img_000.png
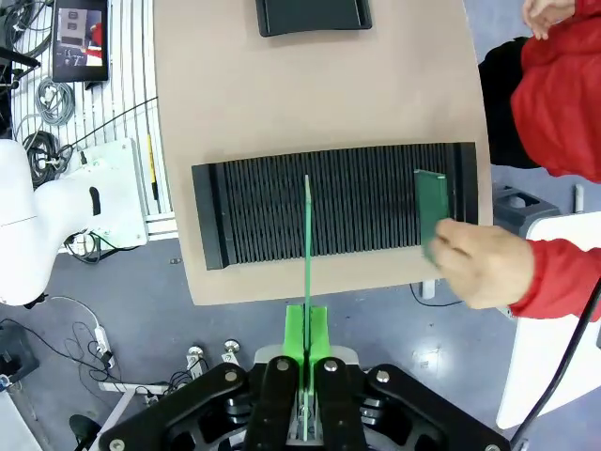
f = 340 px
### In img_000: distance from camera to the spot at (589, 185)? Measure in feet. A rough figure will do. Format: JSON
{"result_ft": 5}

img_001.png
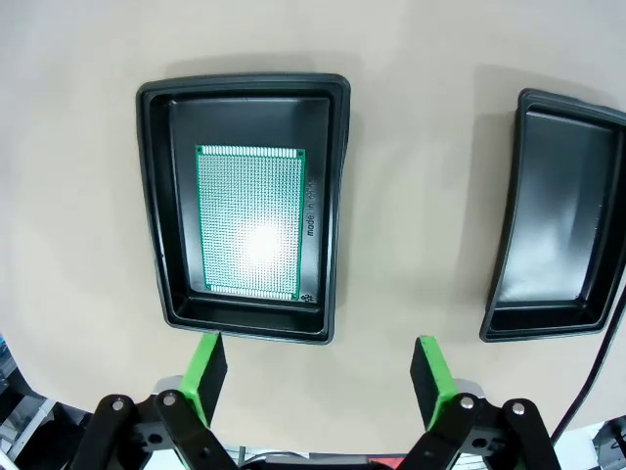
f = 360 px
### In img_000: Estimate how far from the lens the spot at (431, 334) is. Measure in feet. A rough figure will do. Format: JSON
{"result_ft": 5}

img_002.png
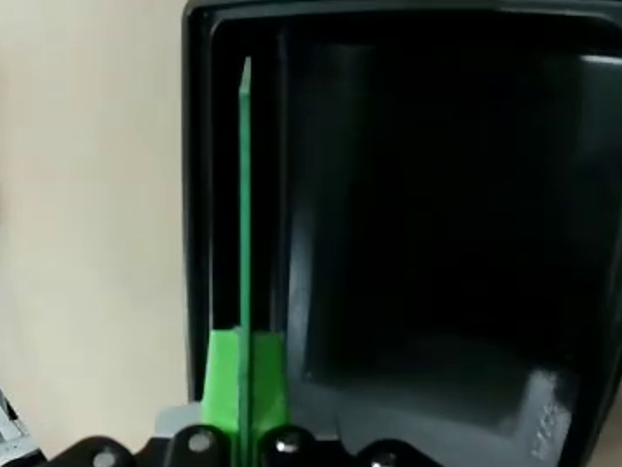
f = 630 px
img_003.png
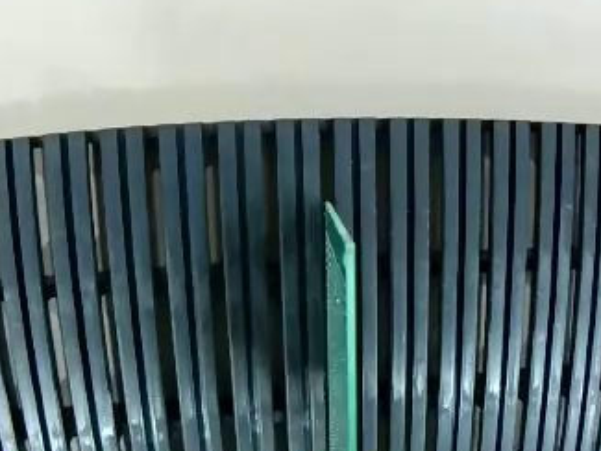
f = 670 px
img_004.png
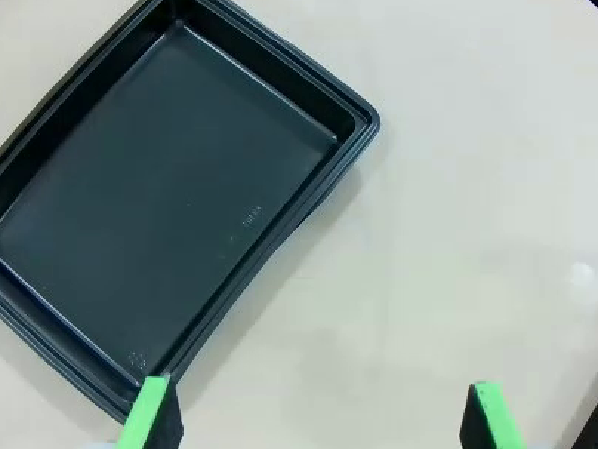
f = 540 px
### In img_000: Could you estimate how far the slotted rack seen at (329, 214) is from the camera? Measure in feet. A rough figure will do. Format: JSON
{"result_ft": 2}

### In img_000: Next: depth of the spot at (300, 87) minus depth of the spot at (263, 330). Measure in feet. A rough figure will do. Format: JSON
{"result_ft": -4}

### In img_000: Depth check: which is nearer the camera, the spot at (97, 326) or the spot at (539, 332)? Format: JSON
{"result": "spot at (539, 332)"}

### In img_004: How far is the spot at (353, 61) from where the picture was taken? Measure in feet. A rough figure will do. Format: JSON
{"result_ft": 1}

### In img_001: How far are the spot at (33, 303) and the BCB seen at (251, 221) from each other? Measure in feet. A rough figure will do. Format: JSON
{"result_ft": 1}

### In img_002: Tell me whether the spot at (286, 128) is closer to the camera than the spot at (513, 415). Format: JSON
{"result": false}

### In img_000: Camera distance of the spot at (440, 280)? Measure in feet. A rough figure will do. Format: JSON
{"result_ft": 5}

